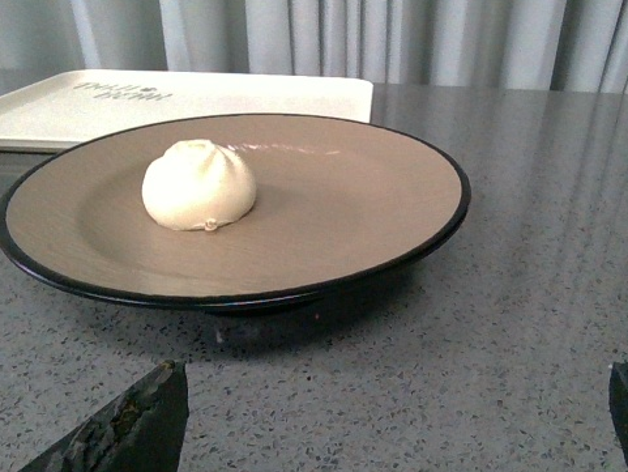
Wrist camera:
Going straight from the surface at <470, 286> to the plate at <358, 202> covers 78 millimeters.
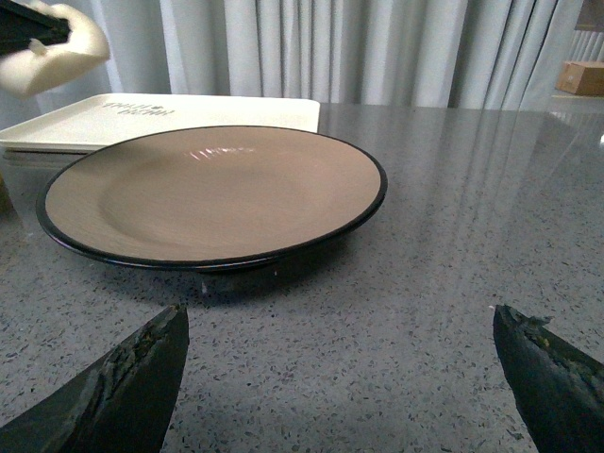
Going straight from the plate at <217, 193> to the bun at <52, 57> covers 136 millimeters.
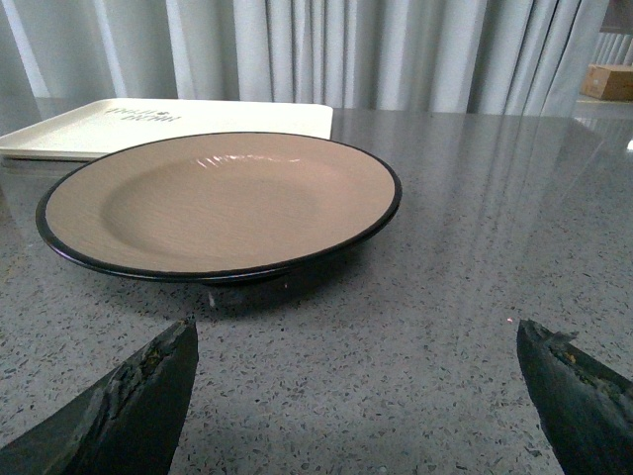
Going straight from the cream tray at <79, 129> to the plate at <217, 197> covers 371 millimeters.
